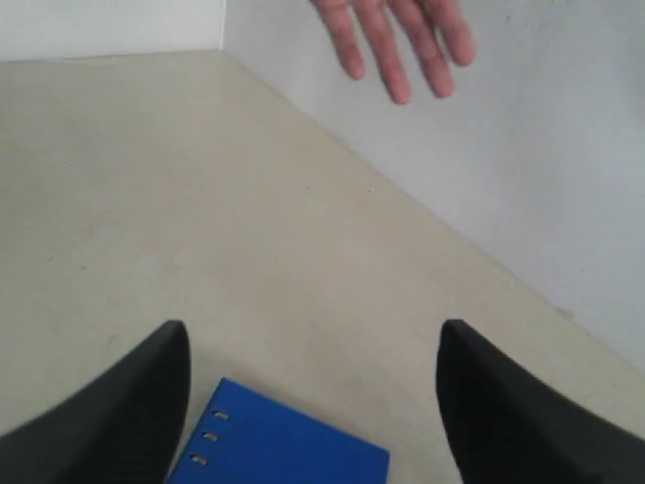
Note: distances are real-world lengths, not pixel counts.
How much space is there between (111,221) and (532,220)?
497 millimetres

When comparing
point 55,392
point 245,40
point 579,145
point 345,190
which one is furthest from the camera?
point 245,40

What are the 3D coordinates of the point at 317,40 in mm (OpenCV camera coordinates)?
(-4, -293, 818)

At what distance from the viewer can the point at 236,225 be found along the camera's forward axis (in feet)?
2.03

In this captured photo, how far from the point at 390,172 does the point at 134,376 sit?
0.70 m

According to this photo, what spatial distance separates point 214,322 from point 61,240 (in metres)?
0.19

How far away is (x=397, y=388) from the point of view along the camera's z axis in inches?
18.94

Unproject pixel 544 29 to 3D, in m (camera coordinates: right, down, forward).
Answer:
(0.238, -0.202, 0.533)

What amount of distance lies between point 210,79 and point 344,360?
0.65 m

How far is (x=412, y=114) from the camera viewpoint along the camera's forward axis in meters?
0.70

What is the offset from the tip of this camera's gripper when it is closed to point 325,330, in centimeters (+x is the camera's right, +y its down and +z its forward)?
(0.5, 8.3, 39.8)

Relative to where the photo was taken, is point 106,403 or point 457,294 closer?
point 106,403

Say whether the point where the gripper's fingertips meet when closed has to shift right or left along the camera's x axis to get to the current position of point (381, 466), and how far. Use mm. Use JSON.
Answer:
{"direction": "right", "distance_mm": 50}

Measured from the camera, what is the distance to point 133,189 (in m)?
0.62

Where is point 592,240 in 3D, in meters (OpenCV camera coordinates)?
(0.302, 0.023, 0.558)

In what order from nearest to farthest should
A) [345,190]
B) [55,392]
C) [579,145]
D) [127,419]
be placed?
[127,419] < [55,392] < [579,145] < [345,190]

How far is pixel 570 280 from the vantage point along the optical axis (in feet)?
1.94

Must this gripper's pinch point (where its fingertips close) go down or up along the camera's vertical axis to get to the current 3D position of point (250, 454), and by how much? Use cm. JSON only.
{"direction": "down", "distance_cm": 14.3}

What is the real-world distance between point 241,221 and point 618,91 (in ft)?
1.43

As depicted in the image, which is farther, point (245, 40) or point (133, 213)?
point (245, 40)

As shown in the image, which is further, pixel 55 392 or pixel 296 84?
pixel 296 84

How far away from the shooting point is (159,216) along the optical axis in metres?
0.60

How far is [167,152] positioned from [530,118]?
1.571 feet

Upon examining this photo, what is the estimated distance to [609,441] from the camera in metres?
0.07

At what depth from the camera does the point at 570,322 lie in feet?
2.00

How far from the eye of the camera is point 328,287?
1.868 ft

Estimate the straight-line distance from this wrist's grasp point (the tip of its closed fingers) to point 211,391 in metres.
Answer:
0.35
